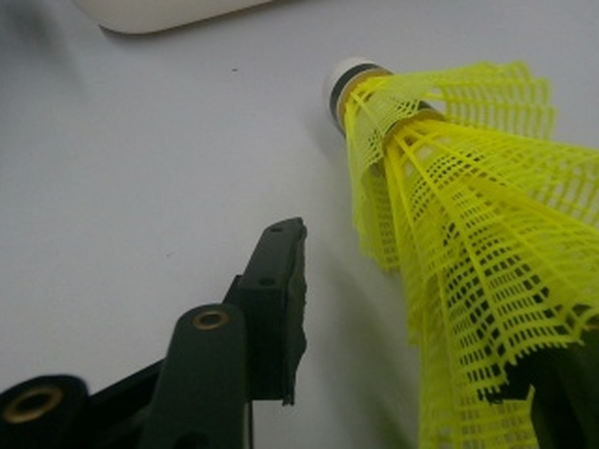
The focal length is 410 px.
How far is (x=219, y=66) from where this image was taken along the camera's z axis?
194mm

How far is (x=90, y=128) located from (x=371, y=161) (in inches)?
5.17

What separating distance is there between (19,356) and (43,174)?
0.071 m

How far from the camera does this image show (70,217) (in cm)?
15.0

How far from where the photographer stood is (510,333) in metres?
0.062

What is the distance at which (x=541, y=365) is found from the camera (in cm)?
5.9

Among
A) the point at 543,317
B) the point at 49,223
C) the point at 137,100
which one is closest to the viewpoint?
the point at 543,317

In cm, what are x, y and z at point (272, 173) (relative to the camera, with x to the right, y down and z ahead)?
(-1.0, -1.9, 15.4)

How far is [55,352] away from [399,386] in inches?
3.84

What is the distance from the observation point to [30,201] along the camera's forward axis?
6.14 inches

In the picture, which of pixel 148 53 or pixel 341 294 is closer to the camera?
pixel 341 294

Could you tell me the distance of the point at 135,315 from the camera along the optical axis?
12.6 cm

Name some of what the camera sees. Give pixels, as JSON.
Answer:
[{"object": "mesh skirt", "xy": [485, 232]}]

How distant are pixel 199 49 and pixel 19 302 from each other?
5.33 inches

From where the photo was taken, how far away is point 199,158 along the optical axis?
0.530 feet

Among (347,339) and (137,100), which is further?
(137,100)

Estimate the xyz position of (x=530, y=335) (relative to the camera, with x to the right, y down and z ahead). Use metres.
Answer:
(0.036, 0.018, 0.061)

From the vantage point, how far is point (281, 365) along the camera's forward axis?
6.9 cm
